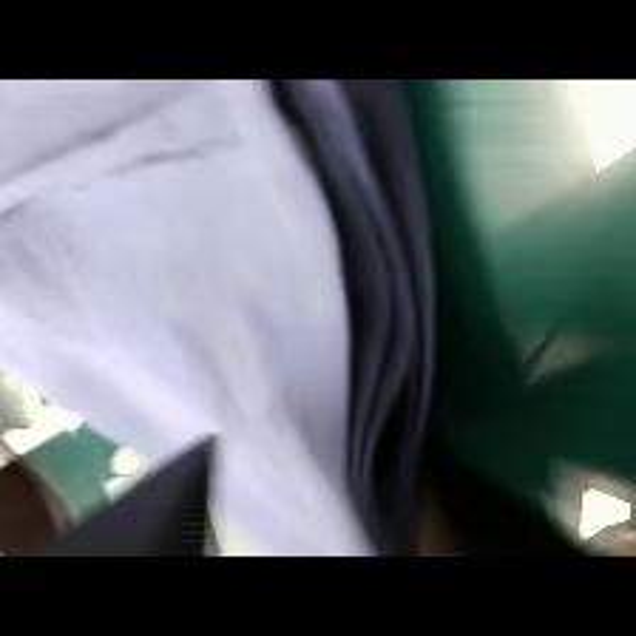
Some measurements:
Point (495, 410) — depth? Round it. Answer: about 0.13 meters
the depth at point (503, 319)? Round it. Answer: about 0.12 meters
How far does point (467, 146) sit from point (569, 214)? Round it. Answer: about 0.02 meters
Along the viewing direction, how far away is point (569, 214)? Round it. Answer: about 0.11 meters
Give the depth of point (481, 333) relative to the camera. Round it. Answer: about 0.13 meters
How much distance separates the camera from point (495, 310)? Round it. Answer: about 0.12 meters
For the log: distance between point (503, 319) and point (495, 410)? Round it. Answer: about 0.02 meters
